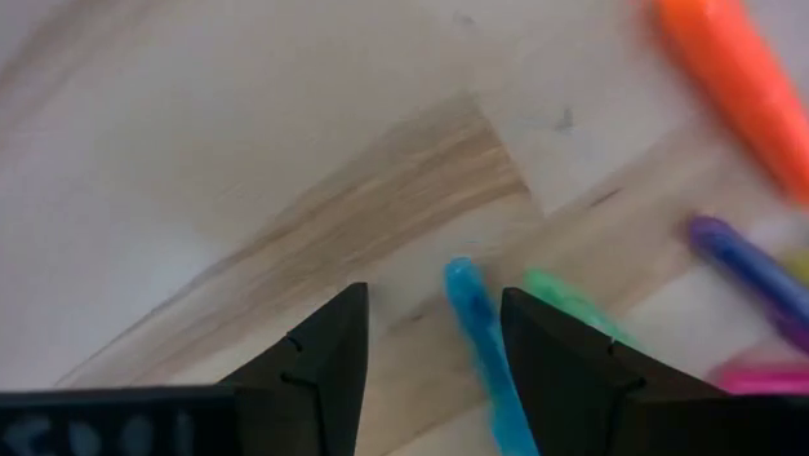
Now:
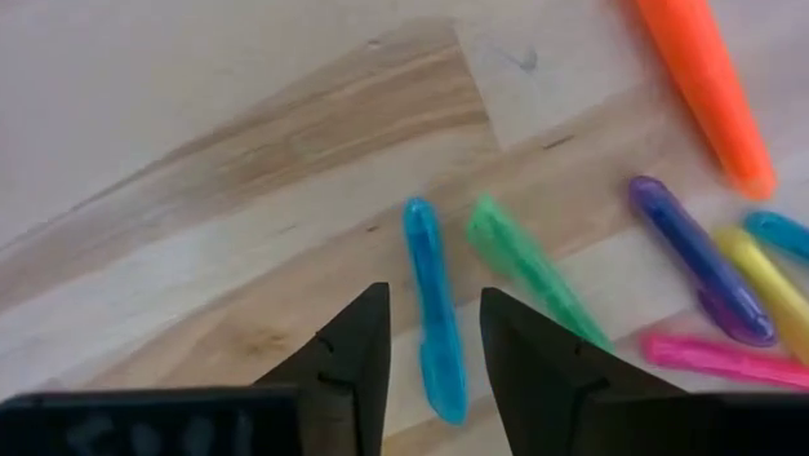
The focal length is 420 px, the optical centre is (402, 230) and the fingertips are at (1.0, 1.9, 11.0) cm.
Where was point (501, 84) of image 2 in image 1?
[536, 150]
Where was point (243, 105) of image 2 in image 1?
[267, 216]
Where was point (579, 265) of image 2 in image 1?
[642, 317]
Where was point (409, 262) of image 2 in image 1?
[464, 335]
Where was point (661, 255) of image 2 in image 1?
[731, 290]
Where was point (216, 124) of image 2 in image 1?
[242, 240]
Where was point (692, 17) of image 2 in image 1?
[743, 48]
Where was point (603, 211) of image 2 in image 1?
[662, 256]
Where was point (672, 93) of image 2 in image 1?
[726, 127]
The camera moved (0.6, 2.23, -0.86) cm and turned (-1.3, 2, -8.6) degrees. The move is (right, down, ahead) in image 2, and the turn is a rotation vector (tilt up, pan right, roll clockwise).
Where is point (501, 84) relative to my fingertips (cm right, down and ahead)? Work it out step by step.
In image 1: (536, 150)
Lens distortion: small
With the camera's turn undone = (536, 150) rotated by (1.3, -2, 8.6) degrees = (532, 161)
Shift in y = 161 - 84 = 77 px
Pixels from centre = 161 - 230 = -69 px
Depth = (focal length * move down - pixels from centre * move ahead) / shift = (420 * 2.23 - (-69) * (-0.86)) / 77 = (936.6 - 59.34) / 77 = 877.26 / 77 = 11.4 cm
Right of the camera = (x - centre x) * depth / focal length = (501 - 402) * 11.4 / 420 = 2.7 cm
Down from the camera = (y - centre y) * depth / focal length = (84 - 230) * 11.4 / 420 = -4.0 cm
From the fingertips = (right, down, depth) - fingertips = (2.7, -4.0, 11.4) - (1.0, 1.9, 11.0) = (1.7, -5.9, 0.4) cm
Is that point where the fingertips would close? no
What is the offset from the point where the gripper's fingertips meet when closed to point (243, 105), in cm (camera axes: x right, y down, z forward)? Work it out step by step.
In image 1: (267, 216)
Lens distortion: small
With the camera's turn undone = (267, 216) rotated by (1.3, -2, 8.6) degrees = (255, 185)
Shift in y = 185 - 105 = 80 px
Pixels from centre = 185 - 230 = -45 px
Depth = (focal length * move down - pixels from centre * move ahead) / shift = (420 * 2.23 - (-45) * (-0.86)) / 80 = (936.6 - 38.7) / 80 = 897.9 / 80 = 11.2 cm
Right of the camera = (x - centre x) * depth / focal length = (243 - 402) * 11.2 / 420 = -4.2 cm
Down from the camera = (y - centre y) * depth / focal length = (105 - 230) * 11.2 / 420 = -3.3 cm
From the fingertips = (right, down, depth) - fingertips = (-4.2, -3.3, 11.2) - (1.0, 1.9, 11.0) = (-5.2, -5.2, 0.2) cm
Is that point where the fingertips would close? no
